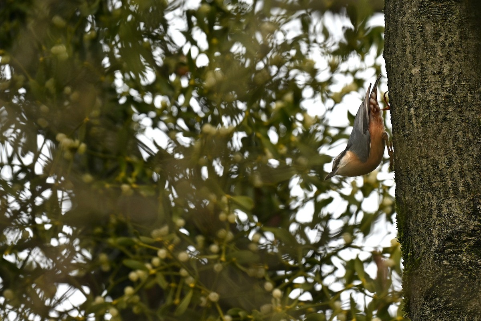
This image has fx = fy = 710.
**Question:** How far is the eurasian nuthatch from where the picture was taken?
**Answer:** The depth is 81.3 cm.

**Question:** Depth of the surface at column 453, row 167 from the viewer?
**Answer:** Somewhere near 63.1 cm.

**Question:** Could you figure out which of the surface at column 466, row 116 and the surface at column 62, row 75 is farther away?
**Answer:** Looks like the surface at column 62, row 75.

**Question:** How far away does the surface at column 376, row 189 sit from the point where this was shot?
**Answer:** The surface at column 376, row 189 sits about 90.2 cm away.

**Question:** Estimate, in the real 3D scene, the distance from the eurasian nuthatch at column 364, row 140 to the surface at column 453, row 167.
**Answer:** 19.0 cm or so.

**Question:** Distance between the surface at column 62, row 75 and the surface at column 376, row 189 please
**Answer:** roughly 41.4 cm

